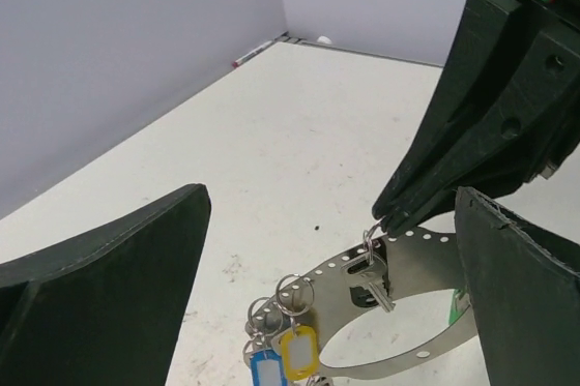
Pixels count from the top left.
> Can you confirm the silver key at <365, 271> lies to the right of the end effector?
Yes
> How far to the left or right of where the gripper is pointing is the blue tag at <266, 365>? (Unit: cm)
Left: 4.0 cm
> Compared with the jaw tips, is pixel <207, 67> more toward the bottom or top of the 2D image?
Top
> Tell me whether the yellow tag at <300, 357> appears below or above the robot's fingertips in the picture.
Below
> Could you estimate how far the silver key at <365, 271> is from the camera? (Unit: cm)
24.0 cm
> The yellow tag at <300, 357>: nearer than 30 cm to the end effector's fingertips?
Yes
